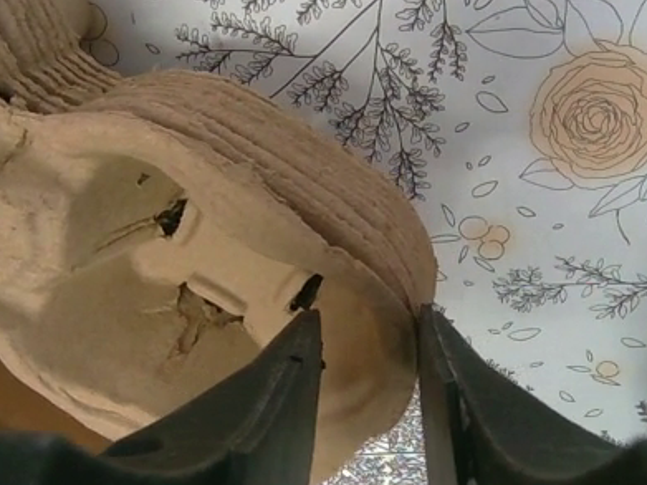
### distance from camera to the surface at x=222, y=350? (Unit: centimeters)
20.1cm

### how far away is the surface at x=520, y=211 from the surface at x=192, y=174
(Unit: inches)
4.4in

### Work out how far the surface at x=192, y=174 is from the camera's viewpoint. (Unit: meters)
0.130m

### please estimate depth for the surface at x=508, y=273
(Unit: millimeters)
212mm

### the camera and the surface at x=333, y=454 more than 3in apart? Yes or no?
yes

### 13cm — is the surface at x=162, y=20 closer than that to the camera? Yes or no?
no

